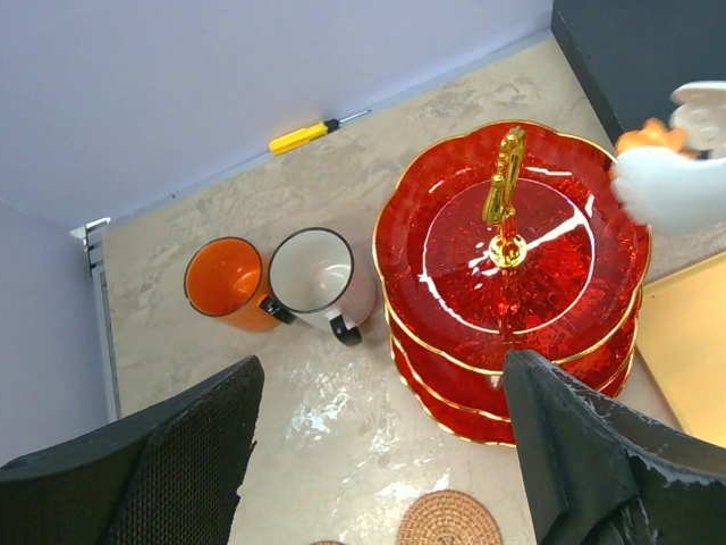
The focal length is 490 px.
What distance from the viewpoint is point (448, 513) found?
1.484 ft

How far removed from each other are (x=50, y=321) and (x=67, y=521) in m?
0.655

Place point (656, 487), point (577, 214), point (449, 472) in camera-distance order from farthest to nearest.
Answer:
point (449, 472)
point (577, 214)
point (656, 487)

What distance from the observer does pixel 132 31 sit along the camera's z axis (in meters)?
0.513

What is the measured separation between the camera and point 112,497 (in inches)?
2.95

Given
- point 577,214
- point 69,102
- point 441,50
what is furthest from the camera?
point 441,50

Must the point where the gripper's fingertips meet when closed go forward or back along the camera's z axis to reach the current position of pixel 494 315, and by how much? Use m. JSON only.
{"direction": "forward", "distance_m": 0.125}

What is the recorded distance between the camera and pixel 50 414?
1.863 feet

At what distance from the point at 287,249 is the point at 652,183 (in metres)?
0.370

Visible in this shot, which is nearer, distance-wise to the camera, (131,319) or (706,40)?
(706,40)

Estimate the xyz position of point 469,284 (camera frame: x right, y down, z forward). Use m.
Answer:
(0.063, 0.007, 0.284)

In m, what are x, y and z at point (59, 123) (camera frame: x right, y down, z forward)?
(-0.335, -0.166, 0.579)

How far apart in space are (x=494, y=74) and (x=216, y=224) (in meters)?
0.408

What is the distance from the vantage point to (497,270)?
0.282 m

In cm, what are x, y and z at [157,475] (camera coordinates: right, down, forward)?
(-3.5, 3.5, 8.7)

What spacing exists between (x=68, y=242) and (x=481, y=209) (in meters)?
0.635

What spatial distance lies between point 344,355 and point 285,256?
0.128m

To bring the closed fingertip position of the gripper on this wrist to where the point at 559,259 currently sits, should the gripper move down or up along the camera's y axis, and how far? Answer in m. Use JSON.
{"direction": "up", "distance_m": 0.034}

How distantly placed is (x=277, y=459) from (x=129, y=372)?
0.724 ft

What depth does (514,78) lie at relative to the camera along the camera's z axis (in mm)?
605

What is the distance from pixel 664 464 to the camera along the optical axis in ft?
0.187

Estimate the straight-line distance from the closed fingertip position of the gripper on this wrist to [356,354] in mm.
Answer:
395

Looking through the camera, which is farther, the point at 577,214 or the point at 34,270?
the point at 34,270

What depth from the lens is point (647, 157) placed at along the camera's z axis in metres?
0.191

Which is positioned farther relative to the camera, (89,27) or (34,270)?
(34,270)

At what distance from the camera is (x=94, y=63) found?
0.530 meters

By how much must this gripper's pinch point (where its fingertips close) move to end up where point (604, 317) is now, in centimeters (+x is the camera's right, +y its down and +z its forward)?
(12.1, -0.2, 10.2)
